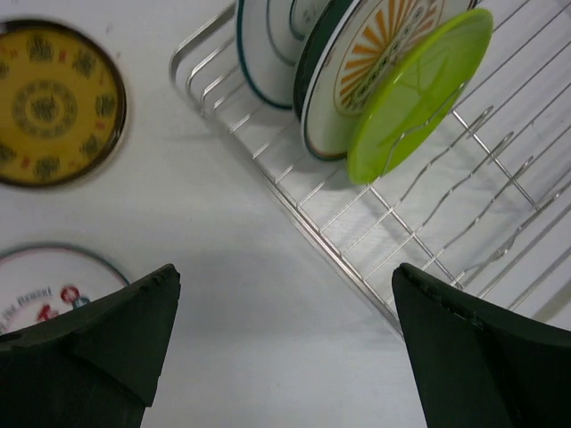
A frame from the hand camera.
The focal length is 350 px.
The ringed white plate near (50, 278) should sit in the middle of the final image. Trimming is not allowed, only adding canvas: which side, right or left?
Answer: Left
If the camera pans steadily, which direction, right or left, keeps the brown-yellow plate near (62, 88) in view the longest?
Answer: Left
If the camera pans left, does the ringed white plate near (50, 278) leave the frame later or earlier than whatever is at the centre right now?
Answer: Later
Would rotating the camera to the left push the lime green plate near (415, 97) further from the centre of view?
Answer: Yes
